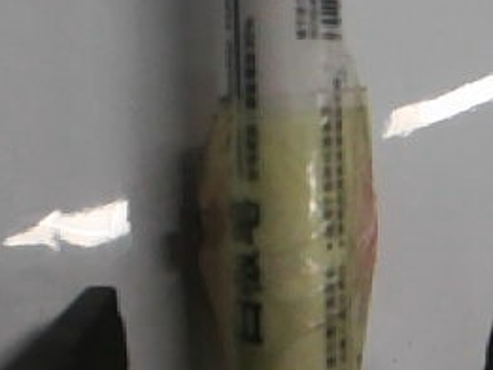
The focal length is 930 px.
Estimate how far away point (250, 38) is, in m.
0.12
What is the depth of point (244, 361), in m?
0.12
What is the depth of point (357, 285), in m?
0.13
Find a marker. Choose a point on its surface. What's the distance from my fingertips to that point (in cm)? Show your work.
Where the fingertips would meet: pixel (309, 357), depth ≈ 11.6 cm
Marker: pixel (288, 201), depth ≈ 12.0 cm
Forward = object depth - fingertip depth = 12.0 - 11.6 = 0.4 cm
Right of the fingertips ≈ -0.3 cm
Down from the fingertips ≈ -1.9 cm
Distance = sqrt(forward^2 + right^2 + down^2) = sqrt(0.4^2 + (-0.3)^2 + (-1.9)^2) = 2.0 cm
